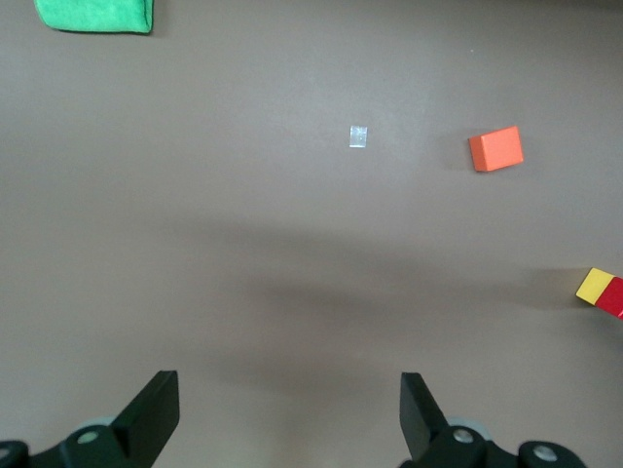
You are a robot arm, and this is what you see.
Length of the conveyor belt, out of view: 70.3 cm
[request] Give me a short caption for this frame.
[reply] An open gripper hovers over a plain grey surface with a few colourful items scattered around it.
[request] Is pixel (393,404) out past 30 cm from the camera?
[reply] Yes
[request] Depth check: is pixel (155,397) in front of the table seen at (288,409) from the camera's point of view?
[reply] Yes
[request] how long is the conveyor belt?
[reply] The conveyor belt is 70.3 cm long.
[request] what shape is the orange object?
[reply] It's a block, roughly cube-shaped.
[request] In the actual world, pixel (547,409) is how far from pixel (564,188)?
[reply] Estimated: 36.7 cm.
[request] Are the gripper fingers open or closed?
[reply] Open, wide apart
